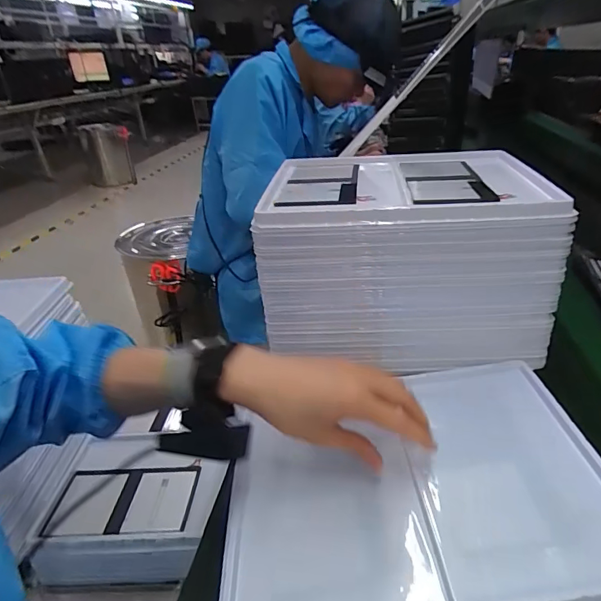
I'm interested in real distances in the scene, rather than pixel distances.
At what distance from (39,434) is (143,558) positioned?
0.251 meters

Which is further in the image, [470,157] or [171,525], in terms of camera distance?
[470,157]

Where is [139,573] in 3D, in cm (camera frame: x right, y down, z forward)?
(-19.2, 33.0, 54.6)

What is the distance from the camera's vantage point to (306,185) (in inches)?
20.81

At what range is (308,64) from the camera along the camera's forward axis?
86.4 cm

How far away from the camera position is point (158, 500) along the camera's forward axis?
0.573m

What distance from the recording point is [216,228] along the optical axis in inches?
38.30

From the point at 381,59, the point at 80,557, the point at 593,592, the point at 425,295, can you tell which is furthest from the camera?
the point at 381,59

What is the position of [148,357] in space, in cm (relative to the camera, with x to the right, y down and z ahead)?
(-13.2, 4.9, 38.9)

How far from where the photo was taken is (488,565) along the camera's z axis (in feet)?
1.002

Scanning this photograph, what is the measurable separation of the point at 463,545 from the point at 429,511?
0.116 ft

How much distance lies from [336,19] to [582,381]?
0.738 metres

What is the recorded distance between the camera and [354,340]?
49.3cm

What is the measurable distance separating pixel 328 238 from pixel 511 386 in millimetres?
251

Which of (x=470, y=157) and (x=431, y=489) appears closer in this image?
(x=431, y=489)

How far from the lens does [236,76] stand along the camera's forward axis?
78.8 cm

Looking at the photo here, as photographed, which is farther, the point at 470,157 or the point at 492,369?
the point at 470,157

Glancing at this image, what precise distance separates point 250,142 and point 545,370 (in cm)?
63.4

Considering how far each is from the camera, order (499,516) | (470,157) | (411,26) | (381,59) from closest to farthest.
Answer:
(499,516)
(470,157)
(381,59)
(411,26)

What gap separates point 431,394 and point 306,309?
6.50 inches

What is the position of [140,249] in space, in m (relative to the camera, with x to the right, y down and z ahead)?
(-0.505, -0.167, 1.412)

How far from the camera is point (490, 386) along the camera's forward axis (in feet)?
1.481

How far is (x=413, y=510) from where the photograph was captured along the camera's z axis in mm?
349
